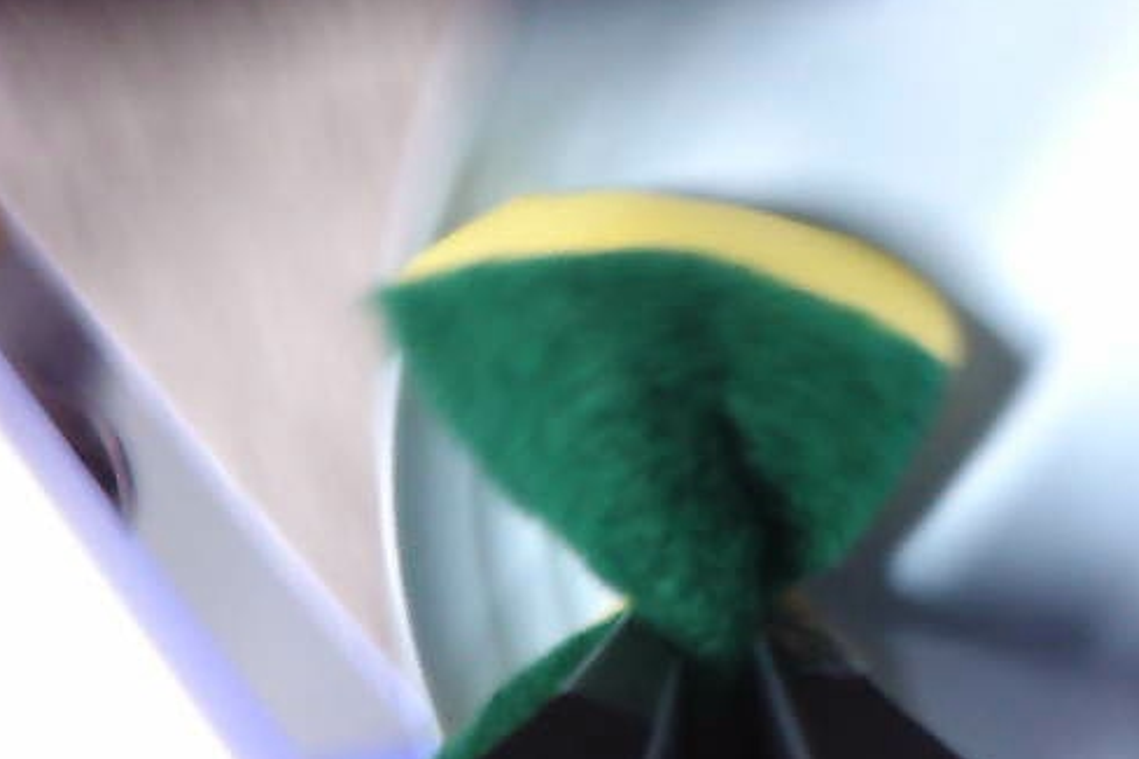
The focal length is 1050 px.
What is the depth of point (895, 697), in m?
0.158
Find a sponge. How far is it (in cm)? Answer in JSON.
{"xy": [701, 386], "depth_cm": 12.9}
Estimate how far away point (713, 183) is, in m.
0.155
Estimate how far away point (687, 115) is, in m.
0.154
